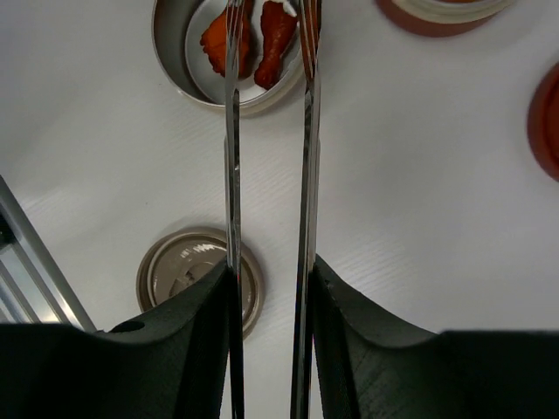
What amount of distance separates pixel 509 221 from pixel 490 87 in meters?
0.107

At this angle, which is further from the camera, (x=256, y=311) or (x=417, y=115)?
(x=256, y=311)

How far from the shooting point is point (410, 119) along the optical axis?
27.5 cm

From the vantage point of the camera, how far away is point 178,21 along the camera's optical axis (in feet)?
0.876

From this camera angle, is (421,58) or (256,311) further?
(256,311)

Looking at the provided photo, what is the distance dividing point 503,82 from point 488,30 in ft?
0.133

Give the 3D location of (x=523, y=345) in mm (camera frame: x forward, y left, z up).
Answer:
(33, -24, -13)

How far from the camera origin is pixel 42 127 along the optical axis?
32.1 centimetres

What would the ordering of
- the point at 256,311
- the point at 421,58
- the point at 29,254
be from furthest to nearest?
the point at 29,254 > the point at 256,311 > the point at 421,58

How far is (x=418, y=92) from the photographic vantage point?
0.271 metres

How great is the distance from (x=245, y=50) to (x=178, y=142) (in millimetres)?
99

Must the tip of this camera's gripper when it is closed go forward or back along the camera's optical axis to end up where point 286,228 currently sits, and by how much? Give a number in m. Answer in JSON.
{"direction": "forward", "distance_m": 0.152}

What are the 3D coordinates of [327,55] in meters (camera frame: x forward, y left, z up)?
(0.277, -0.039, 0.128)

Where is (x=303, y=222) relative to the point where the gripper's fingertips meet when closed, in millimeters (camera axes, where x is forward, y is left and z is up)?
(148, -25, 12)

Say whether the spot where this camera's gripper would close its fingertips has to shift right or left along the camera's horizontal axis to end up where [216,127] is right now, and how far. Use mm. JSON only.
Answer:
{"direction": "left", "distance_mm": 51}

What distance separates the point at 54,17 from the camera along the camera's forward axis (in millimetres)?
304

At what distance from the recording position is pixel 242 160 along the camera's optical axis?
29.9cm

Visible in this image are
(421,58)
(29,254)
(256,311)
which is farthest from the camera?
(29,254)

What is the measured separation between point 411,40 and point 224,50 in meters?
0.146

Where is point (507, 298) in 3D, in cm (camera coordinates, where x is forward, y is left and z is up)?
(28.3, -19.1, -7.2)

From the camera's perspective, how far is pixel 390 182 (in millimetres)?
284

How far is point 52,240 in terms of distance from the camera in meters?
0.337

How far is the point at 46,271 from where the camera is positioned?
13.43 inches

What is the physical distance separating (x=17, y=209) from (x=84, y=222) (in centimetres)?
7.3

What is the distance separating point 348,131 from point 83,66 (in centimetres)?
24.5

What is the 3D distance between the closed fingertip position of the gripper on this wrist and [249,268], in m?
0.159
